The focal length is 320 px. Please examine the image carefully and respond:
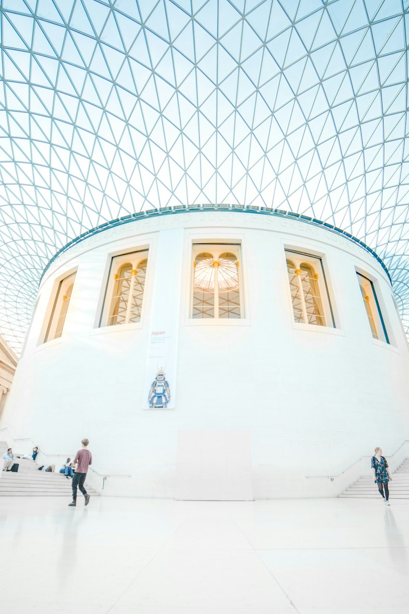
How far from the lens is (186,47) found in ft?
63.9

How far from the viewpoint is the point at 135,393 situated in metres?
19.6

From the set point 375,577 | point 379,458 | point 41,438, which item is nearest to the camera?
point 375,577

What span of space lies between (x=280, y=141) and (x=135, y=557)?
2569cm

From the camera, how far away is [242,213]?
81.3 feet

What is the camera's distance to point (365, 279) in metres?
28.1

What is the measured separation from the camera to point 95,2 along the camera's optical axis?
1765cm

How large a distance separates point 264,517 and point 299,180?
23.8 metres

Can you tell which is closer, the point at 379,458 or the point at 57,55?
the point at 379,458

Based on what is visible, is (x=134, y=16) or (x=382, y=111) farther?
(x=382, y=111)

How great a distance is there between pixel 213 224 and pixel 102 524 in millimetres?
20336

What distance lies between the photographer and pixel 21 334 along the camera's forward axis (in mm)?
49752

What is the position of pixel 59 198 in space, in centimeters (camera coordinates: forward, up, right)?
(2850, 952, -1258)

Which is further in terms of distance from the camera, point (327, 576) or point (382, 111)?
point (382, 111)

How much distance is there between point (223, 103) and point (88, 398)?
21.4m

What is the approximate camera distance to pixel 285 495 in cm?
1671

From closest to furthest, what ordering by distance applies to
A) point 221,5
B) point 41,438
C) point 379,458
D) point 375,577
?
point 375,577 < point 379,458 < point 221,5 < point 41,438

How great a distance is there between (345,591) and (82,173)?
29296mm

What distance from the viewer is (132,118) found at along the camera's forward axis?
23.0 meters

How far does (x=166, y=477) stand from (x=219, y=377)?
5.85 metres

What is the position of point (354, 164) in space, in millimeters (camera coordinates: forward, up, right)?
(24910, 11376, 11978)

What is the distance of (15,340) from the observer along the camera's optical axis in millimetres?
50853

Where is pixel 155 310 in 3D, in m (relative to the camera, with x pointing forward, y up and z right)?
(21.15, -0.17, -3.11)
